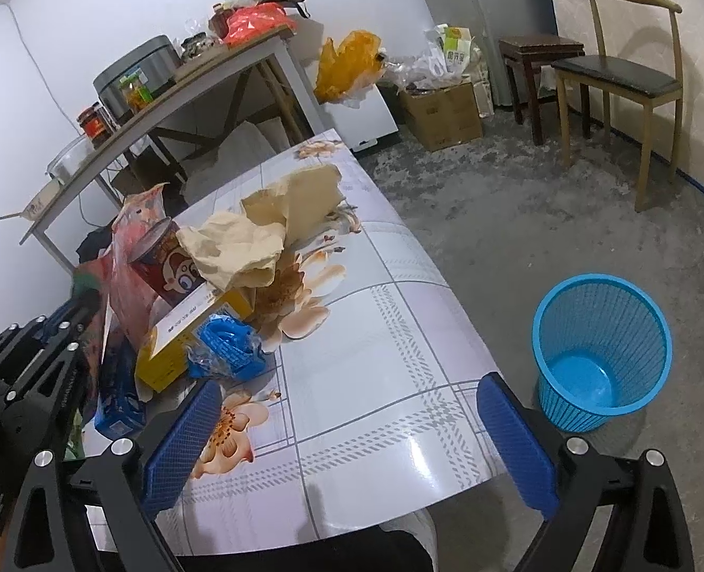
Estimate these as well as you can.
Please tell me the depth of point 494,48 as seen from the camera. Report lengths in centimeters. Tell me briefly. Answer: The camera is separated from point 494,48 by 115.4 cm.
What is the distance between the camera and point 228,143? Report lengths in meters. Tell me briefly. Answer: Looking through the camera, point 228,143 is about 1.236 m away.
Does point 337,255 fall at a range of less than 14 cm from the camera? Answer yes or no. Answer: no
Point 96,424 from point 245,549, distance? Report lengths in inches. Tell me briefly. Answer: The vector from point 96,424 to point 245,549 has a length of 7.3 in.
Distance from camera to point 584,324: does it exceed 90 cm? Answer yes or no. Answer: no
